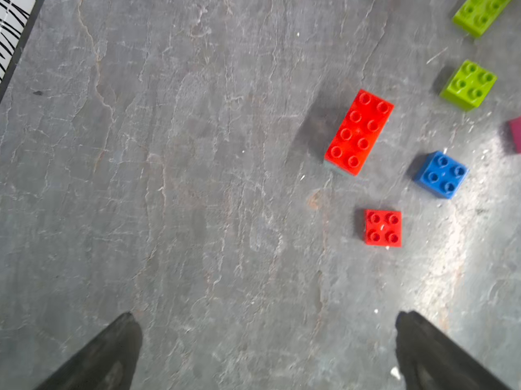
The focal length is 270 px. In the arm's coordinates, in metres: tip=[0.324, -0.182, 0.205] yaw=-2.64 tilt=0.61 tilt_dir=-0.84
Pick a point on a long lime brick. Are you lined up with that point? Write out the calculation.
Long lime brick: at (483, 6)
Going straight down, the gripper lands at: (297, 241)
Gap right in the image ≈ 0.188 m
Gap up in the image ≈ 0.215 m
Image right, in the arm's axes = (cos(yaw), sin(yaw)) = (cos(-2.64), sin(-2.64)) = (-0.877, -0.481)
Image up, in the arm's axes = (-sin(yaw), cos(yaw)) = (0.481, -0.877)
Move = gap right * image right + gap up * image up = 0.188 * (-0.877, -0.481) + 0.215 * (0.481, -0.877) = (-0.061, -0.279) m
Goal = tip + move = (0.324, -0.182) + (-0.061, -0.279) = (0.263, -0.461) m
Length of the move = sqrt((-0.061)^2 + (-0.279)^2) = 0.286 m
Lined up (within 0.02 m)? 0.286 >= 0.02, so no
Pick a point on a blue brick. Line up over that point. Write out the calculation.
Blue brick: at (443, 173)
Going straight down, the gripper lands at: (297, 241)
Gap right in the image ≈ 0.137 m
Gap up in the image ≈ 0.063 m
Image right, in the arm's axes = (cos(yaw), sin(yaw)) = (cos(-2.64), sin(-2.64)) = (-0.877, -0.481)
Image up, in the arm's axes = (-sin(yaw), cos(yaw)) = (0.481, -0.877)
Move = gap right * image right + gap up * image up = 0.137 * (-0.877, -0.481) + 0.063 * (0.481, -0.877) = (-0.090, -0.121) m
Goal = tip + move = (0.324, -0.182) + (-0.090, -0.121) = (0.234, -0.303) m
Length of the move = sqrt((-0.090)^2 + (-0.121)^2) = 0.151 m
Lined up already (within 0.02 m)? 0.151 >= 0.02, so no
